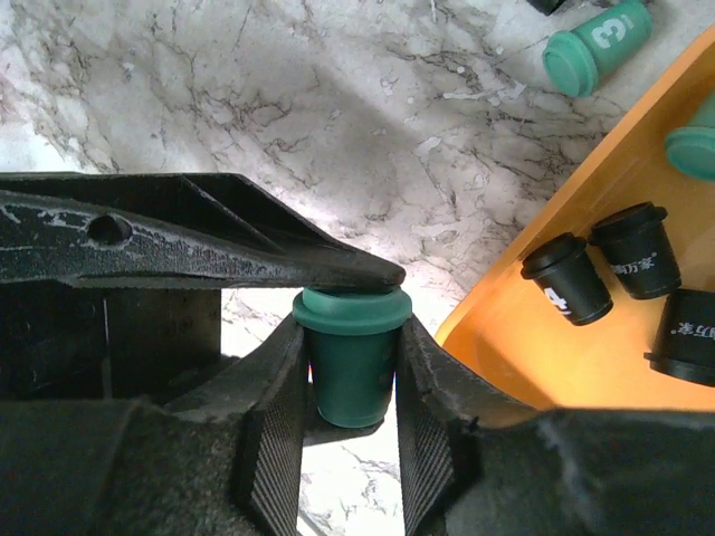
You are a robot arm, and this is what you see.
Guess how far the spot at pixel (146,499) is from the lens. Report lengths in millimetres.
Its depth is about 32 mm.
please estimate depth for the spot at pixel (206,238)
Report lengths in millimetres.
About 115 mm.
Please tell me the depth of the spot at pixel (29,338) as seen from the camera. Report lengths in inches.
4.8 in or so.
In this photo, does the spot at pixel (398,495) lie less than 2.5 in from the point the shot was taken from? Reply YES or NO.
NO.
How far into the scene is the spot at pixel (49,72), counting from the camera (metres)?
0.382 m from the camera.
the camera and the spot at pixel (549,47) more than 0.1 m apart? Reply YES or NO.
YES.
